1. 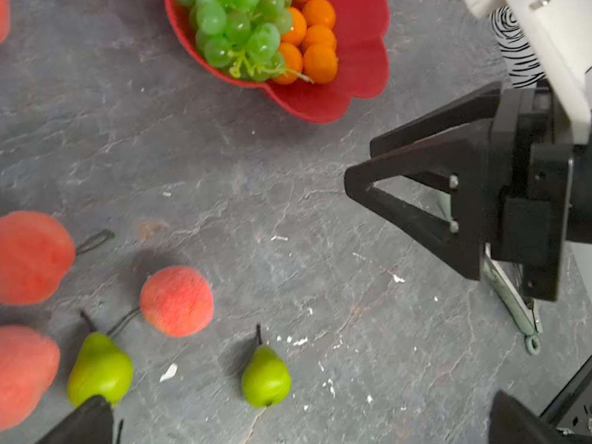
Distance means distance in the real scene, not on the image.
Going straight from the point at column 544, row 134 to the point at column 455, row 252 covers 61 millimeters.
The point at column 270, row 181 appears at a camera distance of 326 millimeters.
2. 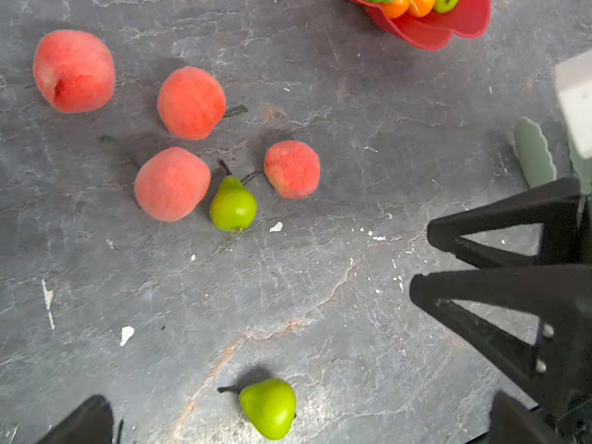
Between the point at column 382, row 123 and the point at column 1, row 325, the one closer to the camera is the point at column 1, row 325.
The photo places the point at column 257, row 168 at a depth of 299 millimeters.
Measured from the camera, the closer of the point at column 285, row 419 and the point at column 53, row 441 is the point at column 53, row 441.
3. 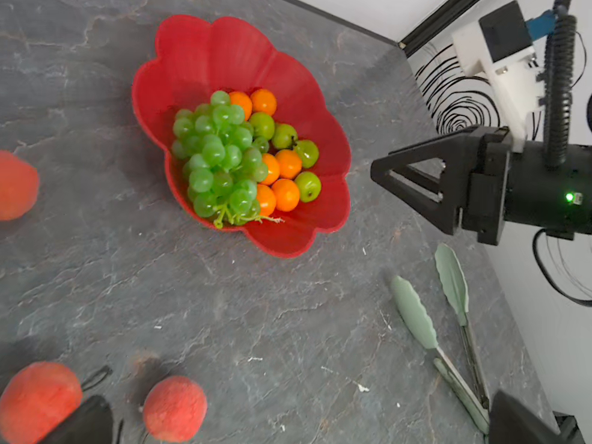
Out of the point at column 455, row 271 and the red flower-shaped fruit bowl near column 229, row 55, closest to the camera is the red flower-shaped fruit bowl near column 229, row 55.
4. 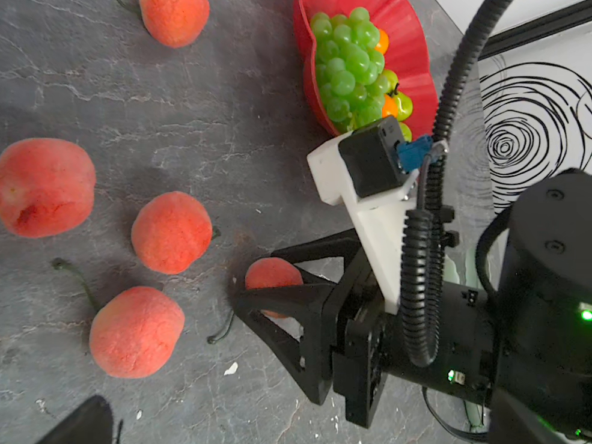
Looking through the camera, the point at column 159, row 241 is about 212 millimeters away.
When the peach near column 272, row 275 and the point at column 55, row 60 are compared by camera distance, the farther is the peach near column 272, row 275.
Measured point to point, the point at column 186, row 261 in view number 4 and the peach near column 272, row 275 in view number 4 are 68 millimeters apart.
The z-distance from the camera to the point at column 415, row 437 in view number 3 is 463 millimeters.
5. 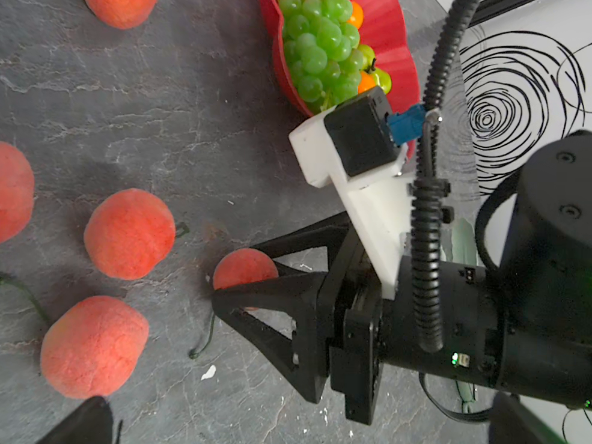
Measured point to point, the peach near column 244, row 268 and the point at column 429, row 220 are 142 millimeters apart.
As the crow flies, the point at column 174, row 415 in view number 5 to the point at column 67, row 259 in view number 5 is 103 millimeters.
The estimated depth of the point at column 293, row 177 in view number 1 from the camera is 340 millimeters.
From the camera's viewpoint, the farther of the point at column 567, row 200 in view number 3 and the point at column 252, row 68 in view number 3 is the point at column 252, row 68 in view number 3.
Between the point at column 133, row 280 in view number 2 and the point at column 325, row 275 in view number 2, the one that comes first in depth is the point at column 133, row 280 in view number 2.
